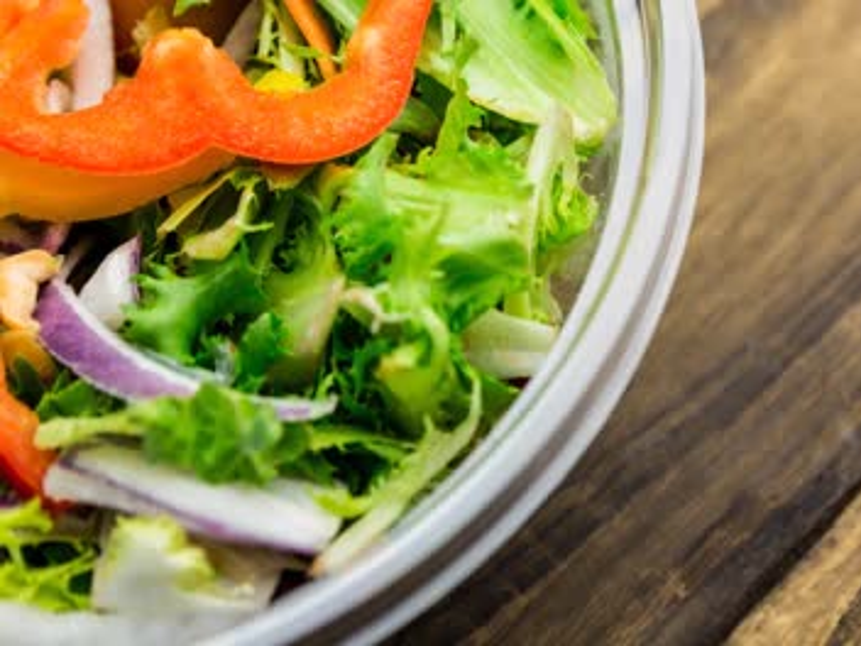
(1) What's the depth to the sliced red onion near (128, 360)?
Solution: about 41.7 centimetres
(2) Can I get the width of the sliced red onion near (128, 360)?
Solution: about 0.9 centimetres
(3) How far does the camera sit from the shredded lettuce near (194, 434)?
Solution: about 39.9 centimetres
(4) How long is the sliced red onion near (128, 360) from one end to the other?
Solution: about 5.2 centimetres
